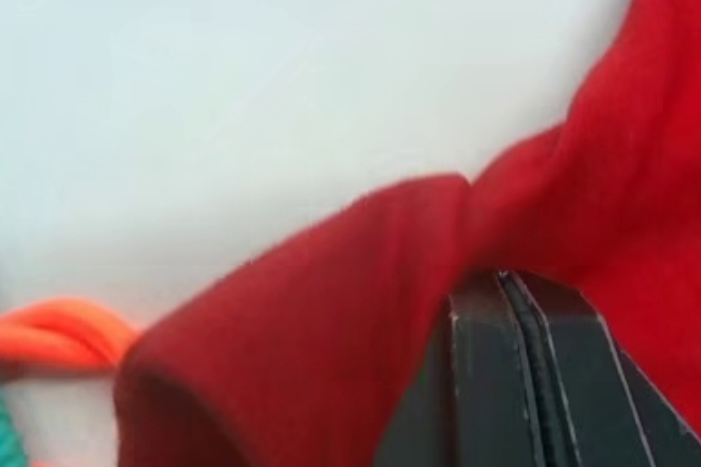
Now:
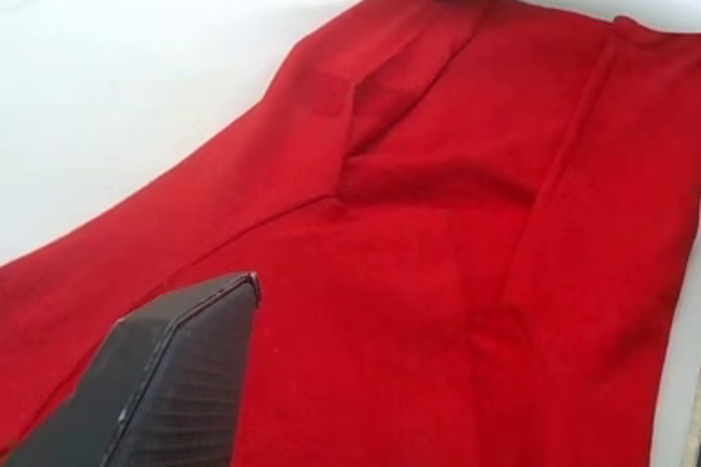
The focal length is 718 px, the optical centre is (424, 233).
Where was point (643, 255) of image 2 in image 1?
out of view
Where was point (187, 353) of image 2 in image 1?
on the gripper
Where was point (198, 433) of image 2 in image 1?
on the gripper
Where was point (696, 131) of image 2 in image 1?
out of view
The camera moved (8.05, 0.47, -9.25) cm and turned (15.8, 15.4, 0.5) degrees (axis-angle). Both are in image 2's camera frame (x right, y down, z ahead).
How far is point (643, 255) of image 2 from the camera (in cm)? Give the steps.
Same point in image 1: out of view, so can't triangulate
Depth: about 27.0 cm
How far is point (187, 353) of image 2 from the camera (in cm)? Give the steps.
Same point in image 1: it moves with the camera, so can't triangulate
Depth: about 7.4 cm
